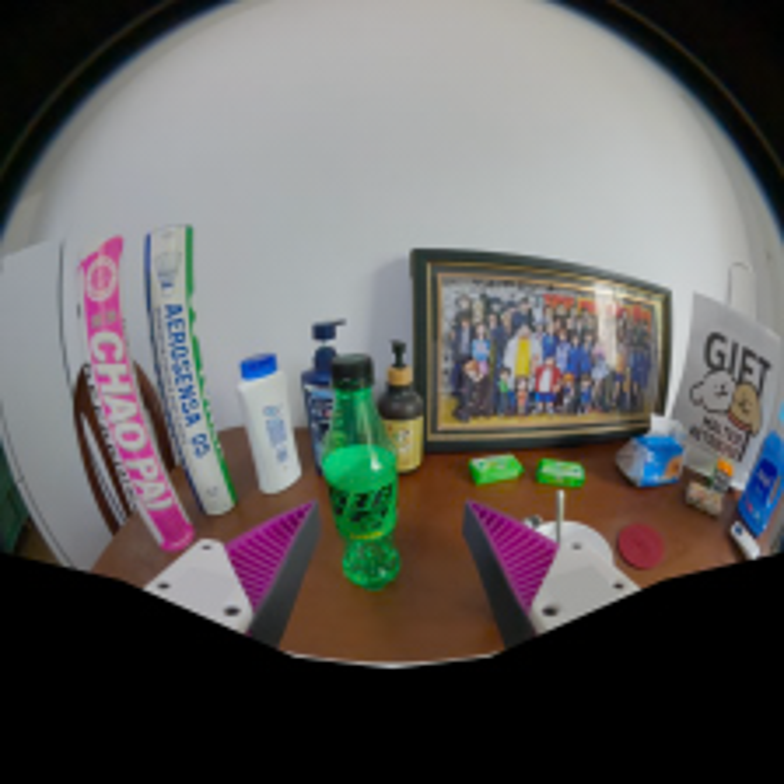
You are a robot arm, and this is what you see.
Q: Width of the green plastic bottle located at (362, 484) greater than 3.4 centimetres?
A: yes
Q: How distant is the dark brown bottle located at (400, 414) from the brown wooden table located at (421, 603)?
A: around 26.2 centimetres
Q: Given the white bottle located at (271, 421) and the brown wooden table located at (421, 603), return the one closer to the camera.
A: the brown wooden table
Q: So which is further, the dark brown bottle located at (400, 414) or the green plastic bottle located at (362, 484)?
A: the dark brown bottle
